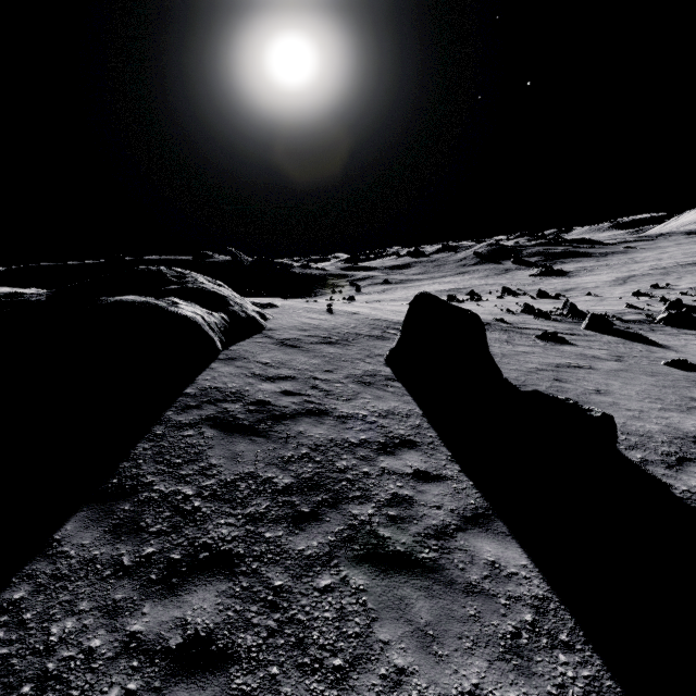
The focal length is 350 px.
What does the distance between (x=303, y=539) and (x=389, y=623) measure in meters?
1.53

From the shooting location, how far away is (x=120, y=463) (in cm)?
610

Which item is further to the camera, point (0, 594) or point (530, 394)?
point (530, 394)

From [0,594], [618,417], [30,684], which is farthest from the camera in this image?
[618,417]

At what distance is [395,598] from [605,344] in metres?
20.6

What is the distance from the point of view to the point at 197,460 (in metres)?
6.32

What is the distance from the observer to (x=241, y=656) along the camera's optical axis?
11.7 ft

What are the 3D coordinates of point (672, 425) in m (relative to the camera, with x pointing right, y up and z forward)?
(8.37, -2.01, 8.98)

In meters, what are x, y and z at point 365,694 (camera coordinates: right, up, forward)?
(0.17, -3.30, 3.31)

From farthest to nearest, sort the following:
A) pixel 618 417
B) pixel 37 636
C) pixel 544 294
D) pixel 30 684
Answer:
1. pixel 544 294
2. pixel 618 417
3. pixel 37 636
4. pixel 30 684

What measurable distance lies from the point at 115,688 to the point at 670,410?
43.7 feet

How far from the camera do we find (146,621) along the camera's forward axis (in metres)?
3.82

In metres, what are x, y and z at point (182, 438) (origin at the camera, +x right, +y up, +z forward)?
(-3.29, -1.80, 6.89)

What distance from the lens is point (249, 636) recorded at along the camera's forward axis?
12.3 ft

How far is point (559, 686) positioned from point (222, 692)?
327 centimetres

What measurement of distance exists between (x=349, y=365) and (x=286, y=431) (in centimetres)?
444

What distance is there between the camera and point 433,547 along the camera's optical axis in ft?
16.1

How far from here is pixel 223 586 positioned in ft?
13.9

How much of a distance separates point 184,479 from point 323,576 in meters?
2.92

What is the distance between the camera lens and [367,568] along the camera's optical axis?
4.56 m

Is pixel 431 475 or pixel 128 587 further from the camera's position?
pixel 431 475

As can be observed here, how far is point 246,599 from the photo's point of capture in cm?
410

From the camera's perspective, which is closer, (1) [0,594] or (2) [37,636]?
(2) [37,636]
